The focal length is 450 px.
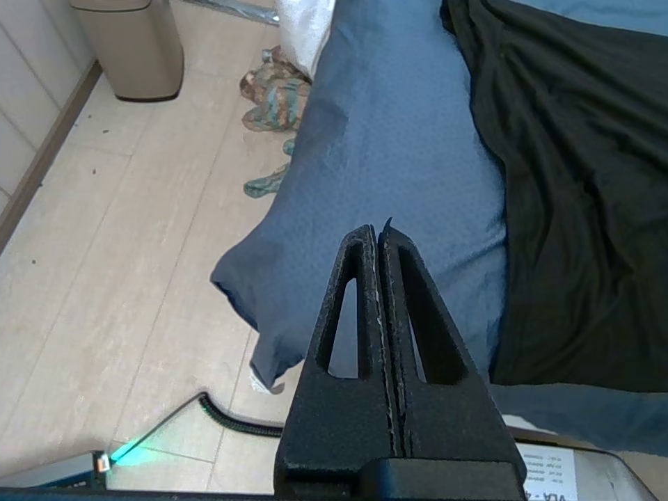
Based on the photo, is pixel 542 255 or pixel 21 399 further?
pixel 21 399

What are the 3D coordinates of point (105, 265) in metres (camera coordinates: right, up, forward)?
(-0.521, -0.034, 1.029)

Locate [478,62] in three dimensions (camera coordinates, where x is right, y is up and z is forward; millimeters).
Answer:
(158, 207, 496)

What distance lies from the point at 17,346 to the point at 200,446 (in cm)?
44.2

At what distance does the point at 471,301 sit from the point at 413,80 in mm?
242

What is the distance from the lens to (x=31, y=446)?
2.803 ft

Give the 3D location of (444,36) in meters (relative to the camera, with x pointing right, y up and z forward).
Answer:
(0.124, 0.241, 0.511)

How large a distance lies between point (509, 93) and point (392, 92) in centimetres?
12.6

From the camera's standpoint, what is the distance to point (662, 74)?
1.697ft

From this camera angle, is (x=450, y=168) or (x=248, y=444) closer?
(x=450, y=168)

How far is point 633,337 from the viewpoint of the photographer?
0.400 metres

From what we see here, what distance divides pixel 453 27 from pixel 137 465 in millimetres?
917

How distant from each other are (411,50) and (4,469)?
100.5 centimetres

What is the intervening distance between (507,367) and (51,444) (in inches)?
34.57

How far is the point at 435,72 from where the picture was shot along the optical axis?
0.489m

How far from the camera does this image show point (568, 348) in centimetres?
39.7

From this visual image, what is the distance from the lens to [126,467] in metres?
0.863

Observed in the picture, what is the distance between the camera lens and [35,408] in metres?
0.886

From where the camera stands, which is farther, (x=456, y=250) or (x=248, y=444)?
(x=248, y=444)

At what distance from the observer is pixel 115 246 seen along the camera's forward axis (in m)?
1.044

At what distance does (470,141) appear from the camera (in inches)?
17.95
